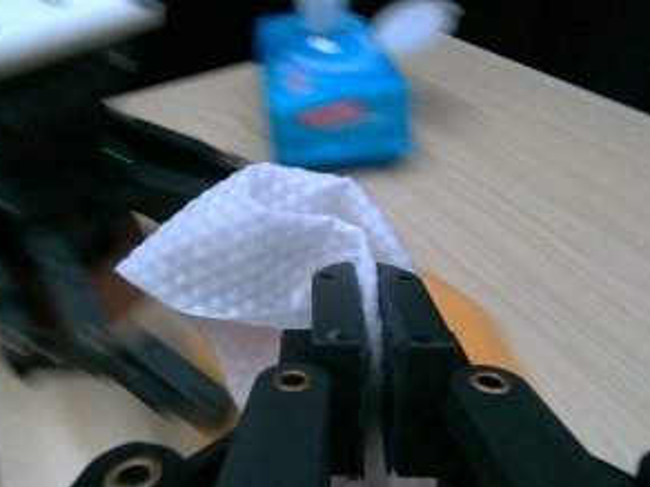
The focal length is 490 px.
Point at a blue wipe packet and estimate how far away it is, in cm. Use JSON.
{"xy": [335, 83], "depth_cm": 37.6}
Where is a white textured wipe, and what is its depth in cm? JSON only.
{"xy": [286, 221], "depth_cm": 10.8}
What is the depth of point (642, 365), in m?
0.265
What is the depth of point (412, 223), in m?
0.357
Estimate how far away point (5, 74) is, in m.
0.141
